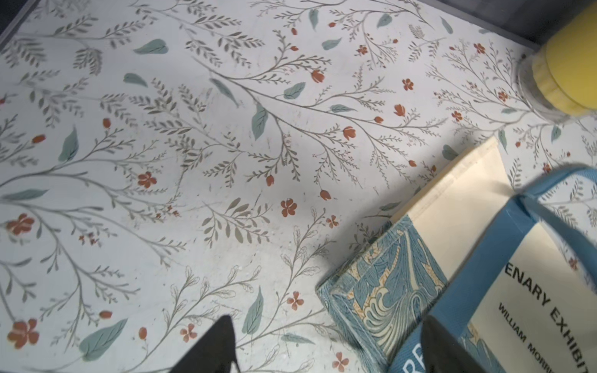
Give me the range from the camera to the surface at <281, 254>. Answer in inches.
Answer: 9.6in from the camera.
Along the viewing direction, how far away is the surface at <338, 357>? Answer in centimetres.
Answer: Estimated at 22.5cm.
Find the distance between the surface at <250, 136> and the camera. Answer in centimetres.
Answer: Its depth is about 26.9cm.
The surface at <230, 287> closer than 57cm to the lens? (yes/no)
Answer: yes
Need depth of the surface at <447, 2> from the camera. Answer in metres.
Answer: It's about 0.390m away.
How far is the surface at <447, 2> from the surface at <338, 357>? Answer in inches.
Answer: Roughly 19.5in in a straight line.
